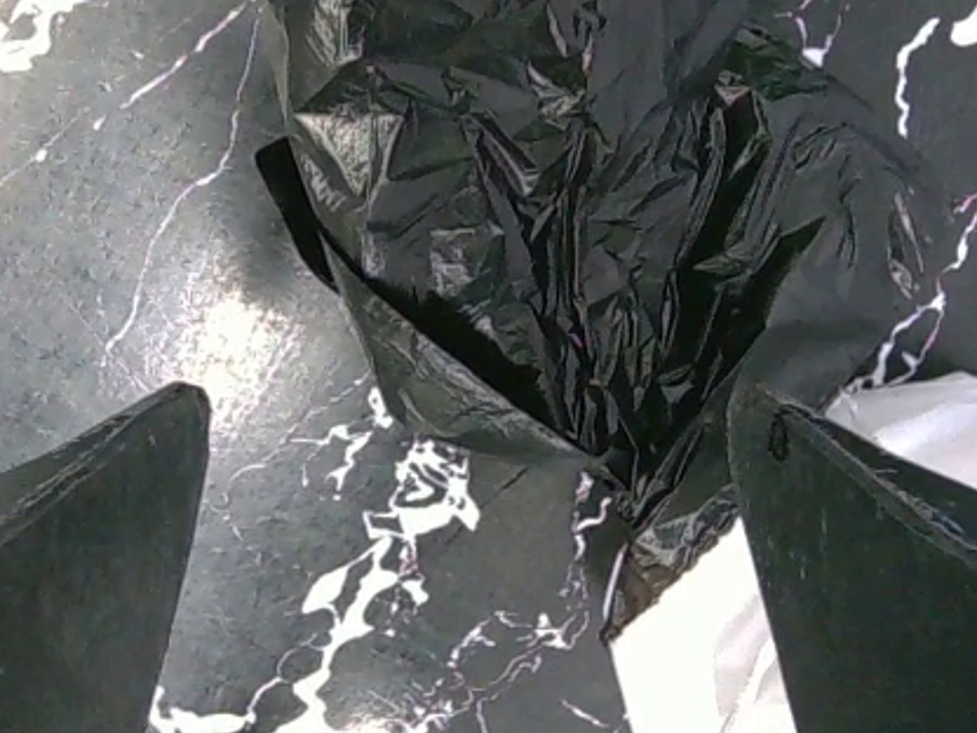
how far till the fingertips are even with the black trash bag seen at (578, 198)
A) 8 cm B) 4 cm C) 2 cm
B)
In this wrist-cam shot, is the black trash bag seen at (578, 198) right of the fingers?
A) No B) Yes
B)
